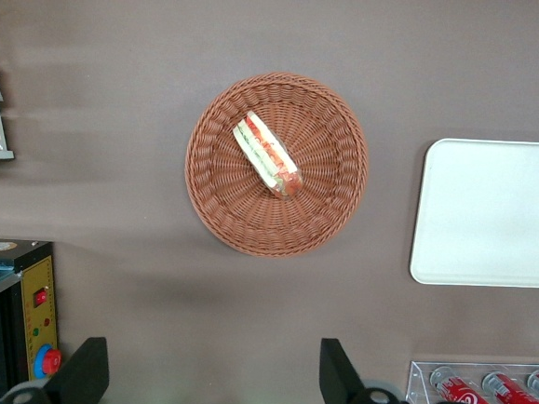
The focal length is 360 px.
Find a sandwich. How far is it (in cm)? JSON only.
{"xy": [266, 154], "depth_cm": 52.9}
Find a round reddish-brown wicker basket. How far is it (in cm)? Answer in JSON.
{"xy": [223, 205], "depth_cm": 63.0}
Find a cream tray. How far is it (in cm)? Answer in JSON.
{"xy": [479, 214], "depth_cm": 65.2}
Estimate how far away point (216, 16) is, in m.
0.583
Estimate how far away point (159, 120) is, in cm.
61.6
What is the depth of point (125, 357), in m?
0.708
